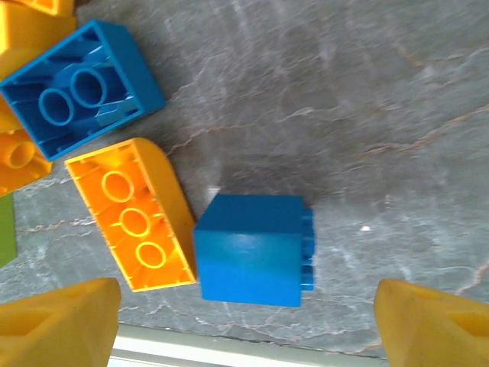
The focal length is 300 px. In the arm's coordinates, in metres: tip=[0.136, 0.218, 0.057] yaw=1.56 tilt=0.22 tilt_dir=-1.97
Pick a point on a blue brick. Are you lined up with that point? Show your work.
Blue brick: pixel (251, 248)
Going straight down, the gripper lands at: (256, 266)
Offset right in the picture ≈ -0.001 m
Offset up in the picture ≈ 0.007 m
Picture right, in the arm's axes = (cos(yaw), sin(yaw)) = (cos(1.56), sin(1.56)) = (0.011, 1.000)
Picture up, in the arm's axes = (-sin(yaw), cos(yaw)) = (-1.000, 0.011)
Move = offset right × picture right + offset up × picture up = -0.001 × (0.011, 1.000) + 0.007 × (-1.000, 0.011) = (-0.007, -0.001) m
Target = tip + move = (0.136, 0.218) + (-0.007, -0.001) = (0.129, 0.217) m
Length of the move = √((-0.007)² + (-0.001)²) = 0.007 m
Lined up (within 0.02 m)? 0.007 < 0.02, so yes
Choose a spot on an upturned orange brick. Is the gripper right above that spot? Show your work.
Upturned orange brick: pixel (134, 214)
Going straight down, the gripper lands at: (256, 266)
Offset right in the picture ≈ -0.053 m
Offset up in the picture ≈ 0.009 m
Picture right, in the arm's axes = (cos(yaw), sin(yaw)) = (cos(1.56), sin(1.56)) = (0.011, 1.000)
Picture up, in the arm's axes = (-sin(yaw), cos(yaw)) = (-1.000, 0.011)
Move = offset right × picture right + offset up × picture up = -0.053 × (0.011, 1.000) + 0.009 × (-1.000, 0.011) = (-0.010, -0.053) m
Target = tip + move = (0.136, 0.218) + (-0.010, -0.053) = (0.126, 0.165) m
Length of the move = √((-0.010)² + (-0.053)²) = 0.054 m
Lined up (within 0.02 m)? 0.054 ≥ 0.02, so no
